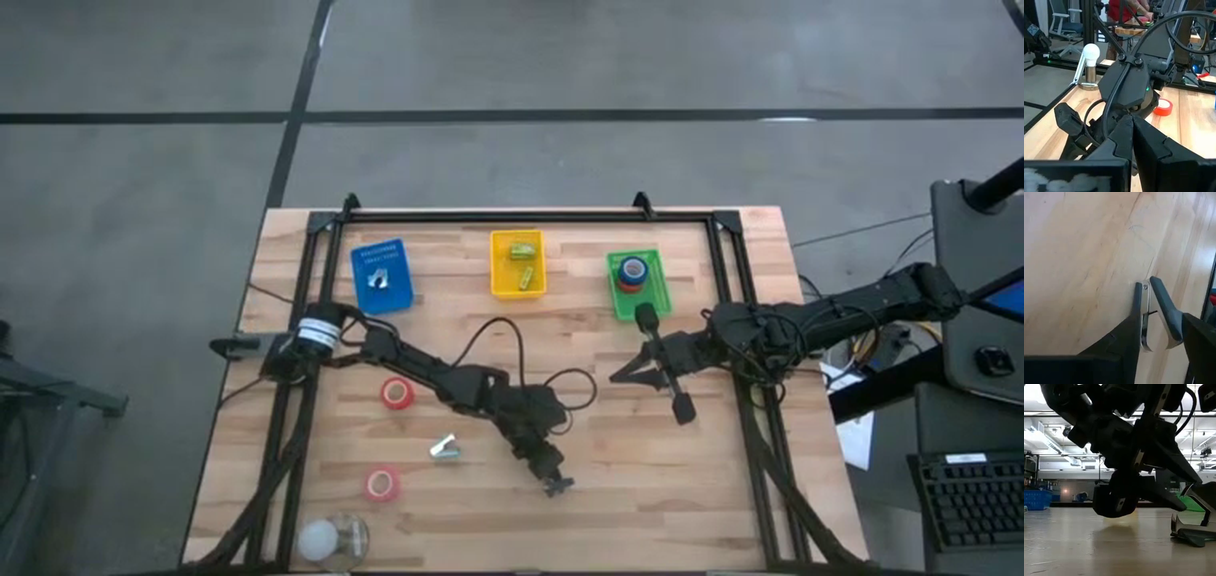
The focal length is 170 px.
What's the fingertip-to-target distance if the target is the grey handle near (1168, 317), in millimeters? Leave out the unit. 7
